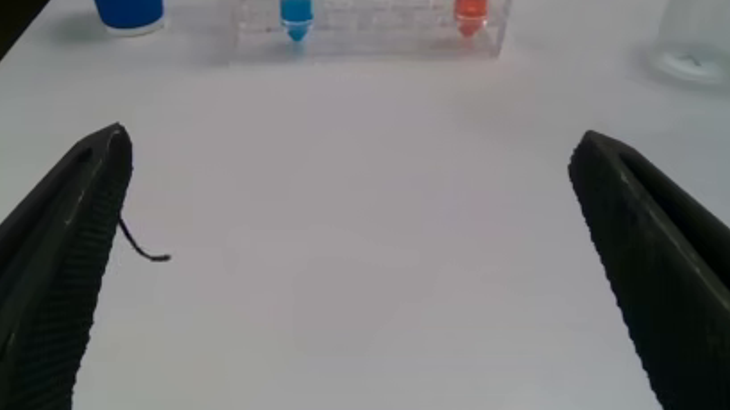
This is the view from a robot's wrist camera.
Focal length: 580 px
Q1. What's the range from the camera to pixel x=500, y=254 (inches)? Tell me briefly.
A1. Estimated at 13.3 in.

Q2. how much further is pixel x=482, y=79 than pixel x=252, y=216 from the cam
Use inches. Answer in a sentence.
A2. Pixel x=482, y=79 is farther by 5.1 in.

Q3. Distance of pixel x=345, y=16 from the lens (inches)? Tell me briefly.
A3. Around 18.6 in.

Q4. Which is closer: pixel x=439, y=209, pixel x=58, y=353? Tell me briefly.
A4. Pixel x=58, y=353, by the look of it.

